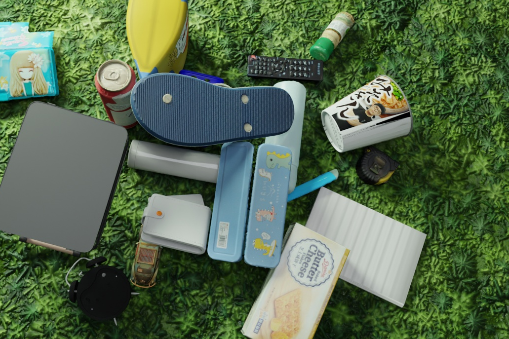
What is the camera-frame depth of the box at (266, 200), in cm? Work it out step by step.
Opposite edges: (267, 144), (249, 265)
True span parallel to the image plane: about 20.6 cm
Span in pixels = sqrt((267 - 249)^2 + (265 - 144)^2) = 122 px
Focal length: about 450 px
Distance from the camera = focal length * true span / span in pixels = 450 * 20.6 / 122 = 76.0 cm
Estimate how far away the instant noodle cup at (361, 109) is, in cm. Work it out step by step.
Opposite edges: (323, 128), (406, 98)
True span parallel to the image plane: about 16.4 cm
Span in pixels = sqrt((406 - 323)^2 + (128 - 98)^2) = 88 px
Distance from the camera = focal length * true span / span in pixels = 450 * 16.4 / 88 = 83.9 cm
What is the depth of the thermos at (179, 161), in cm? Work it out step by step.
Opposite edges: (128, 154), (218, 170)
True span parallel to the image plane: about 16.8 cm
Span in pixels = sqrt((218 - 128)^2 + (170 - 154)^2) = 91 px
Distance from the camera = focal length * true span / span in pixels = 450 * 16.8 / 91 = 83.1 cm
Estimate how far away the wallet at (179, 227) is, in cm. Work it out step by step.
Opposite edges: (141, 222), (209, 222)
True span parallel to the image plane: about 12.1 cm
Span in pixels = 209 - 141 = 68 px
Distance from the camera = focal length * true span / span in pixels = 450 * 12.1 / 68 = 80.1 cm
